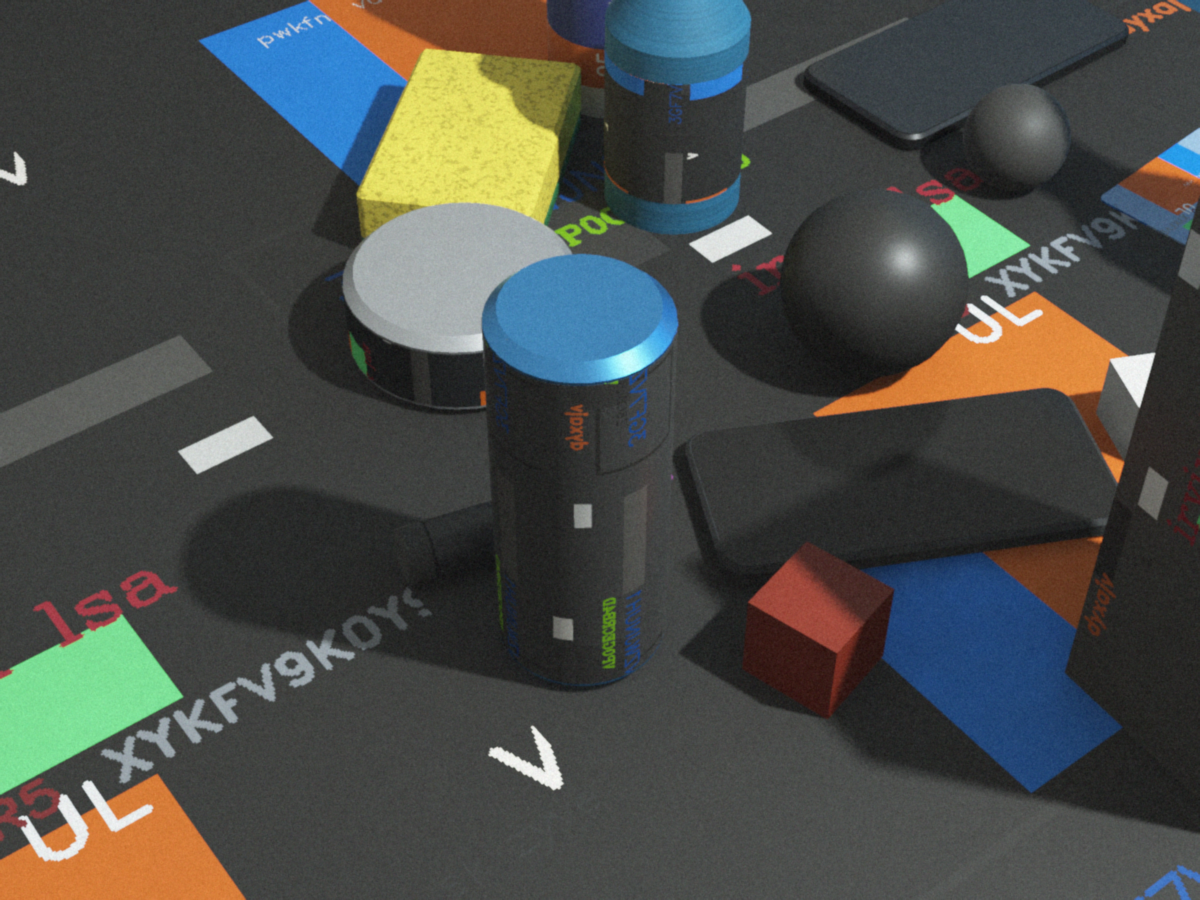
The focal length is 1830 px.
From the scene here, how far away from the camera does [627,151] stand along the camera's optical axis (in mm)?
715

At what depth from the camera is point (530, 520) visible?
51.9 centimetres

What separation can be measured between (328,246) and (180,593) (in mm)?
185

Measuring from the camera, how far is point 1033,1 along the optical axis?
846 mm

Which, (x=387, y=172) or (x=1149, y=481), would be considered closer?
(x=1149, y=481)

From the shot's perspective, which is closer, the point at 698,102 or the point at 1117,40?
the point at 698,102

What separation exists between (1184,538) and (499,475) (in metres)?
0.189

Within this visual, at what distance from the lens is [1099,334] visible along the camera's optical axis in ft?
2.266

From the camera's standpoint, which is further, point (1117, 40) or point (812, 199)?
point (1117, 40)

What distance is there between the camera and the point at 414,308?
647 mm

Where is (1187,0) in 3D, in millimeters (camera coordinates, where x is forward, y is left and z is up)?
(1194, -382, 292)

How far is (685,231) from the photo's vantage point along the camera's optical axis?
734 millimetres

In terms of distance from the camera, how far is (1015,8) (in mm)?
842

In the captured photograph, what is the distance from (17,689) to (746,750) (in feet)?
0.742

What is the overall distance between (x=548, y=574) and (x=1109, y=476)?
0.212 meters

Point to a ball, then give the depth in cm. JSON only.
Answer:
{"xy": [874, 282], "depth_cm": 62.6}

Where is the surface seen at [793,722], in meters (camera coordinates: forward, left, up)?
(0.561, -0.059, -0.083)

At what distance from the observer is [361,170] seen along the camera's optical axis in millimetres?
765
